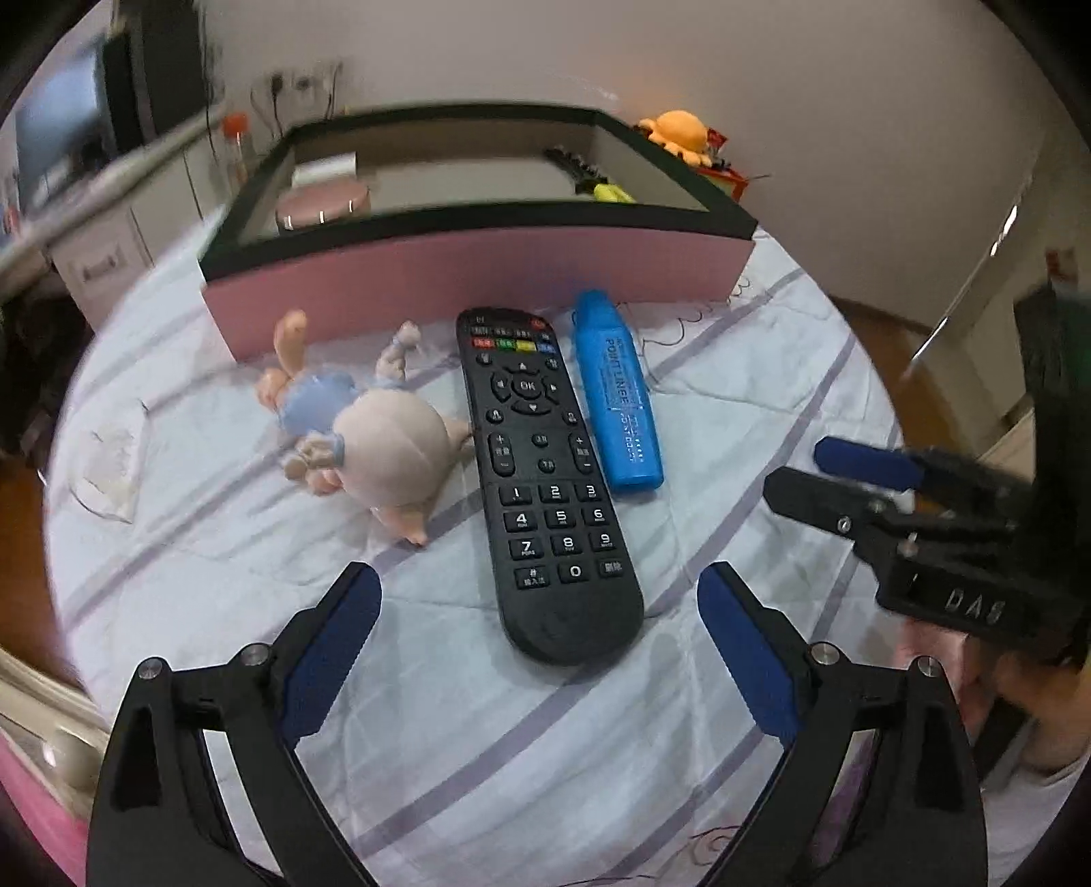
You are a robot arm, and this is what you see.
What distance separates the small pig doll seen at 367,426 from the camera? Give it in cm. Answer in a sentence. Relative to the camera, the small pig doll seen at 367,426 sits at a depth of 11.9 centimeters.
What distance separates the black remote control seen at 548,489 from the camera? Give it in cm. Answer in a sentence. Relative to the camera, the black remote control seen at 548,489 sits at a depth of 13.4 centimeters.
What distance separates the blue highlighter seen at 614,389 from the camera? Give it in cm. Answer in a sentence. Relative to the camera, the blue highlighter seen at 614,389 sits at a depth of 16.4 centimeters.
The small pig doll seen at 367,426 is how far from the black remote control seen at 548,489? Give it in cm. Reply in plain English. Straight-line distance, the black remote control seen at 548,489 to the small pig doll seen at 367,426: 6.0 centimeters.
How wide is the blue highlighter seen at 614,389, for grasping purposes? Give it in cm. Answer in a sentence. From the image, the width of the blue highlighter seen at 614,389 is estimated at 2.6 centimeters.
